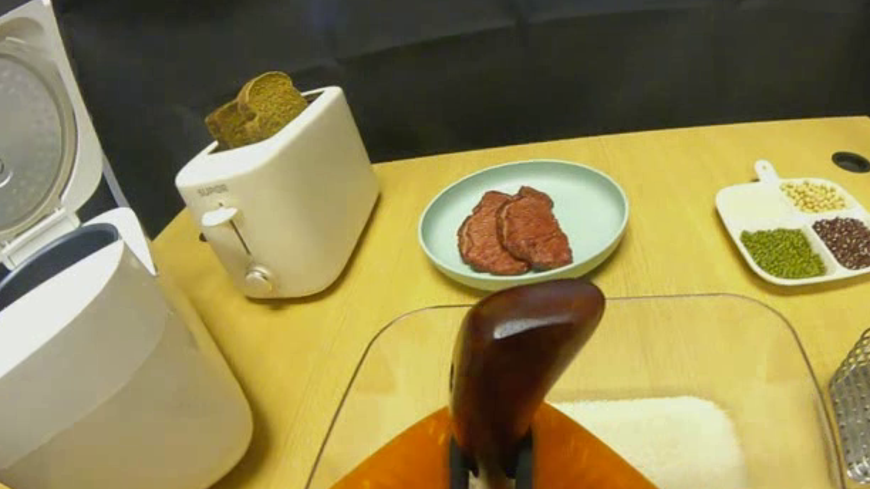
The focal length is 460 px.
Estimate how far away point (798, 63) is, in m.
0.594
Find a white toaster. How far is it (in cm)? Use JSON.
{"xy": [277, 194], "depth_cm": 36.5}
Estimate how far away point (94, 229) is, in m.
0.308
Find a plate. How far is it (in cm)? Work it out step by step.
Position in the image: (587, 196)
Endpoints: (419, 240), (627, 205)
Size in pixels = √((627 − 419)² + (240 − 205)²) = 211 px
Physical size ≈ 21.6 cm
Depth = focal length × physical size ÷ size in pixels = 460 × 21.6 ÷ 211 = 47.1 cm
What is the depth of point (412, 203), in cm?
57.5
